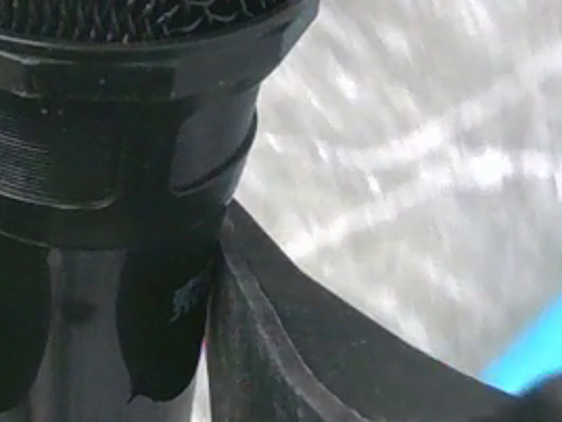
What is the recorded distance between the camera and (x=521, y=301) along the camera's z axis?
1.440 ft

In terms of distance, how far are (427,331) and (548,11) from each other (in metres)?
0.17

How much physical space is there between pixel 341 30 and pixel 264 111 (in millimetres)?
58

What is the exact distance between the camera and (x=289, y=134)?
45.2 cm

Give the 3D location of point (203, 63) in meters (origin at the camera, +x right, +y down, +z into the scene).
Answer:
(-0.008, -0.014, 0.088)

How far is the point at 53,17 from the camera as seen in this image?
0.271 feet

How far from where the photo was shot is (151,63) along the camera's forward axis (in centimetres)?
8.5

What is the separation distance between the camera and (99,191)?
9.6 centimetres

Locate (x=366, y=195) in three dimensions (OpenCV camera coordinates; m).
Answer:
(0.038, -0.008, 0.447)

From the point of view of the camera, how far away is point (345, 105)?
45.6 centimetres

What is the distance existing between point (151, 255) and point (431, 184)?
35.3 centimetres

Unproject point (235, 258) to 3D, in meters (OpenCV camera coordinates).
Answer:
(-0.006, 0.006, 0.113)

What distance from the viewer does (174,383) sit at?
126mm

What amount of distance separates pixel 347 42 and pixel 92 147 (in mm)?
383

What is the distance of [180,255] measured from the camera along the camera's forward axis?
0.359 feet

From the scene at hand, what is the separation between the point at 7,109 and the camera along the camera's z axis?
0.285 feet
